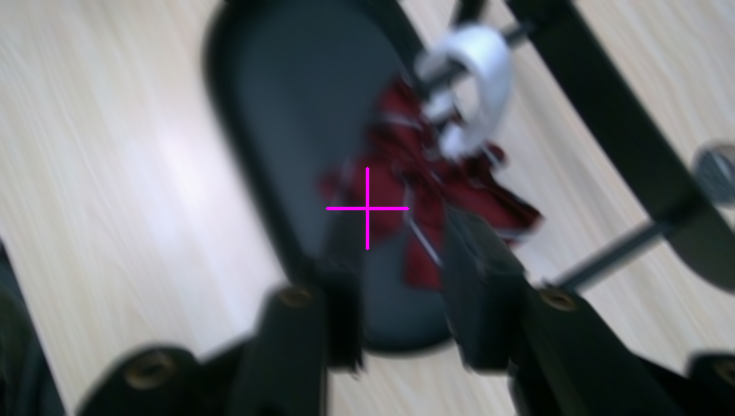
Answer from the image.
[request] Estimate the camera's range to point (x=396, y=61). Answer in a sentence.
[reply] Measured from the camera, point (x=396, y=61) is 29.6 cm away.
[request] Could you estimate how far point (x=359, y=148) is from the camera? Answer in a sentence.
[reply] The distance between the lens and point (x=359, y=148) is 28.9 cm.
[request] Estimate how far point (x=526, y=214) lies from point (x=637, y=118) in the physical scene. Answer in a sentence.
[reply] From point (x=637, y=118) to point (x=526, y=214) it is 12.1 cm.
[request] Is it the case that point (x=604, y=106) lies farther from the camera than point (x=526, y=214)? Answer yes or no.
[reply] No.
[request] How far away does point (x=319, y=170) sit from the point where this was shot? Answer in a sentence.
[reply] The z-distance from the camera to point (x=319, y=170) is 28.9 cm.
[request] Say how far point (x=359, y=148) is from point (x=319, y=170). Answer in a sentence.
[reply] The segment joining point (x=359, y=148) and point (x=319, y=170) has a length of 3.5 cm.
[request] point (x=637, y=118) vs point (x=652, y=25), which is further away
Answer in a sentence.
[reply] Of the two, point (x=637, y=118) and point (x=652, y=25), the farther is point (x=652, y=25).
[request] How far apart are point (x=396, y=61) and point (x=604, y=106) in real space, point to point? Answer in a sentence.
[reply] The distance of point (x=396, y=61) from point (x=604, y=106) is about 21.5 cm.
